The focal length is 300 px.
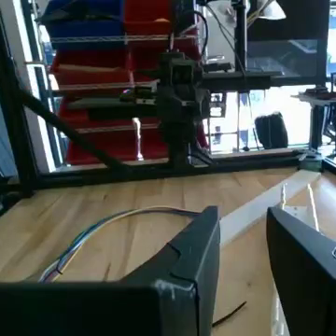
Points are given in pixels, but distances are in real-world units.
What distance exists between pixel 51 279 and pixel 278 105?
8.336 feet

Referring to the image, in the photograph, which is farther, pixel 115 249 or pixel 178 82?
pixel 178 82

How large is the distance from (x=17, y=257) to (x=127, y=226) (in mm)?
157

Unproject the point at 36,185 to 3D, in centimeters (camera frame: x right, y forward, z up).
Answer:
(-28.7, 72.9, -3.9)

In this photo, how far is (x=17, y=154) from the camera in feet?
2.296

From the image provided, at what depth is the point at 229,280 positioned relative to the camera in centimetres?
35.3

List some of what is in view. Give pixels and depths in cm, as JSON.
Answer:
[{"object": "table", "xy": [235, 271], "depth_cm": 36.8}]

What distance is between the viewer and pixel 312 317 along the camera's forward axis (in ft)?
0.209

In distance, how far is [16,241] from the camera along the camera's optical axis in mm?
509

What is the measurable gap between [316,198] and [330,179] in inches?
4.17

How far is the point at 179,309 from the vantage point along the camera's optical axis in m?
0.041

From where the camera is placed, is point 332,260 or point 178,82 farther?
point 178,82

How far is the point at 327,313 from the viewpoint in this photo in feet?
0.186

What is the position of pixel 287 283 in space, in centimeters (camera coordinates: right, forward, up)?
(3.3, 7.9, -3.2)

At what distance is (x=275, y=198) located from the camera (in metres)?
0.544

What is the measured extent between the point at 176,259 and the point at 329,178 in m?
0.650

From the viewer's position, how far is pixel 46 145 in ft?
2.543

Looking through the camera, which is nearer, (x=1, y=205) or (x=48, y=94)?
(x=1, y=205)
